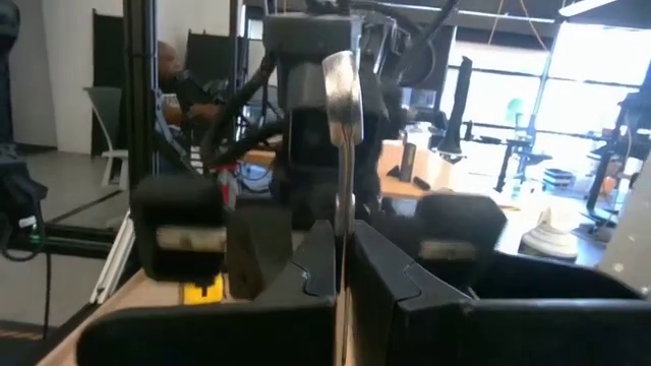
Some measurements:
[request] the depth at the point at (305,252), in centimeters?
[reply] 8.0 centimeters
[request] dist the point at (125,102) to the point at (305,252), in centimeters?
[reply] 53.4 centimeters
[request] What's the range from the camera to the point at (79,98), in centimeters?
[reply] 362.5 centimeters
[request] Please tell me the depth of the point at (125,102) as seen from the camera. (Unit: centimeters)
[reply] 50.2 centimeters
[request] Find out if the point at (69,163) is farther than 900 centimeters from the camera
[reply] no
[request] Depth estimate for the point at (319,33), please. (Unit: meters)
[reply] 0.194 meters
